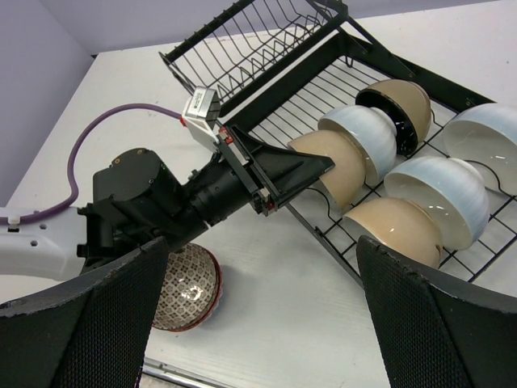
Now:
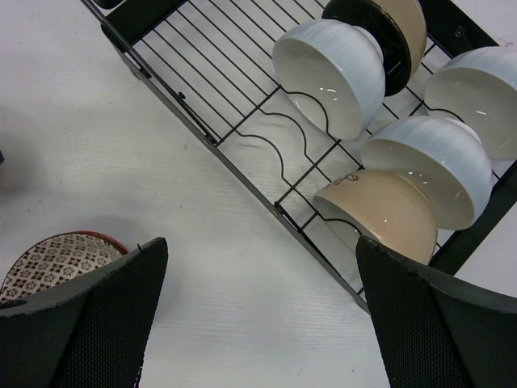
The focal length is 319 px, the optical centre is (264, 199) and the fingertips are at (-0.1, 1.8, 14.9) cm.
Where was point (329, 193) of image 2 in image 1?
[349, 212]
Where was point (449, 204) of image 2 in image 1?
[450, 224]
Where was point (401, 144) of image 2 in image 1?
[405, 176]
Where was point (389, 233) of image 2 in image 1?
[393, 239]
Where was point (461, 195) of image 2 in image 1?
[455, 214]
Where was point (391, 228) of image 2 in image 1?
[395, 236]
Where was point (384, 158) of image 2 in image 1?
[399, 190]
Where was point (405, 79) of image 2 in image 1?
[416, 140]
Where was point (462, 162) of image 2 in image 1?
[453, 187]
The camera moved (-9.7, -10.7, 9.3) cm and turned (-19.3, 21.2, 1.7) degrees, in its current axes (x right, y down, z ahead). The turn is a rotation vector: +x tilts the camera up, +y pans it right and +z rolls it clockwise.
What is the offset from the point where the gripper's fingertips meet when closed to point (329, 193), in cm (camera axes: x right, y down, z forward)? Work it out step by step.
Match in image 1: (349, 212)
Lens distortion: small
Corrected for the turn = (349, 212) rotated by (19.3, -21.2, -1.7) degrees = (228, 101)
Parallax in x = 228 - 329 = -101 px
Pixels from centre = 228 - 264 = -36 px
Depth = (focal length * move right - pixels from centre * move ahead) / parallax = (319 * (-9.7) - (-36) * 9.3) / (-101) = (-3094.3 - (-334.8)) / (-101) = -2759.5 / (-101) = 27.3 cm
Right of the camera = (x - centre x) * depth / focal length = (329 - 264) * 27.3 / 319 = 5.6 cm
Down from the camera = (y - centre y) * depth / focal length = (193 - 199) * 27.3 / 319 = -0.5 cm
Offset = (right, down, depth) - fingertips = (5.6, -0.5, 27.3) - (-0.1, 1.8, 14.9) = (5.7, -2.3, 12.4) cm
Would the fingertips close on that exact spot? no
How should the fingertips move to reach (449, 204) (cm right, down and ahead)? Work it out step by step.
Match in image 1: (450, 224)
Lens distortion: small
Corrected for the turn = (450, 224) rotated by (19.3, -21.2, -1.7) degrees = (316, 114)
Parallax in x = 316 - 449 = -133 px
Pixels from centre = 316 - 264 = 52 px
Depth = (focal length * move right - pixels from centre * move ahead) / parallax = (319 * (-9.7) - 52 * 9.3) / (-133) = (-3094.3 - 483.6) / (-133) = -3577.9 / (-133) = 26.9 cm
Right of the camera ≈ 15.8 cm
Down from the camera ≈ 0.5 cm
Offset = (right, down, depth) - fingertips = (15.8, 0.5, 26.9) - (-0.1, 1.8, 14.9) = (15.9, -1.3, 12.0) cm
Would the fingertips close on that exact spot? no
